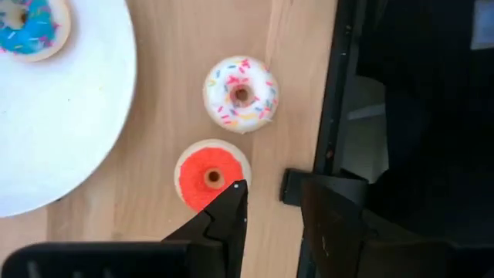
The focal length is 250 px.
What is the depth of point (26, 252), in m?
0.04
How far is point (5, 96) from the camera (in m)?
0.16
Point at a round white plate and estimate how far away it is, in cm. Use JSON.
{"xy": [67, 93], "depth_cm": 16.3}
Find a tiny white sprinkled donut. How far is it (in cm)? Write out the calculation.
Position in the image: (241, 96)
Edges: (220, 62), (260, 126)
Apparent span = sqrt((260 - 220)^2 + (126 - 62)^2) = 75 px
Actual span ≈ 5.0 cm
Distance from the camera = focal length * actual span / apparent span = 250 * 5.0 / 75 = 16.7 cm
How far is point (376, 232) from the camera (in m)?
0.06
